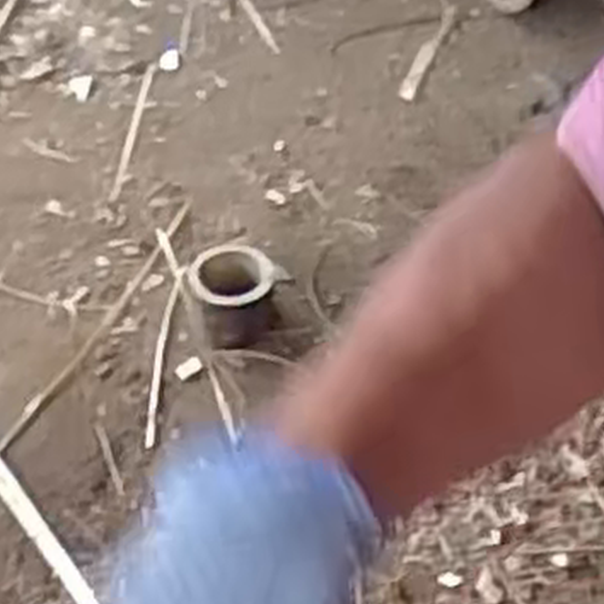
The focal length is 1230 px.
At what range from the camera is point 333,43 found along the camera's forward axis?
125.3 centimetres

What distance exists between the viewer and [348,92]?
3.893ft

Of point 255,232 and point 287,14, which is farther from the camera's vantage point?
point 287,14

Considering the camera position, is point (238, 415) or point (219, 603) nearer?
point (219, 603)

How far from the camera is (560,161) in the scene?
39.7 cm

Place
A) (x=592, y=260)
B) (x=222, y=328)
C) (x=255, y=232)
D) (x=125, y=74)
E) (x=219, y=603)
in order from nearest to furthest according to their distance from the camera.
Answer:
(x=219, y=603), (x=592, y=260), (x=222, y=328), (x=255, y=232), (x=125, y=74)

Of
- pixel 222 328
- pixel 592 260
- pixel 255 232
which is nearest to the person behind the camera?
pixel 592 260

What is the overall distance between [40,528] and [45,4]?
60.1cm

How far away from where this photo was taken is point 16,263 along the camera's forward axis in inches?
41.33

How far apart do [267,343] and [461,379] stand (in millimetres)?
652

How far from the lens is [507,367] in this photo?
364 millimetres

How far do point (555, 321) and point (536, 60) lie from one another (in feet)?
2.952

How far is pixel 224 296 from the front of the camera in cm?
97.3

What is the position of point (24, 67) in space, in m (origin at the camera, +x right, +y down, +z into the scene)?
(-0.265, -0.224, 1.223)

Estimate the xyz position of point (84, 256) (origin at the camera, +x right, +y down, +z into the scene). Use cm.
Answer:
(-18.1, -3.7, 105.2)

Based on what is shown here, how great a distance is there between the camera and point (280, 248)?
107.2cm

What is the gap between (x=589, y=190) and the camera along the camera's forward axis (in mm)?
389

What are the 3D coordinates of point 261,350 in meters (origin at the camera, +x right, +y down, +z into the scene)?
(-0.032, 0.039, 0.994)

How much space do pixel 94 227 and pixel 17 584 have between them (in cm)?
33.4

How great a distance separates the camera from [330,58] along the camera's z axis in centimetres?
123.4

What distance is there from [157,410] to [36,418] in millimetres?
90

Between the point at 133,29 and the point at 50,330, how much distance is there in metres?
0.385

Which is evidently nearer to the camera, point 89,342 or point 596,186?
point 596,186
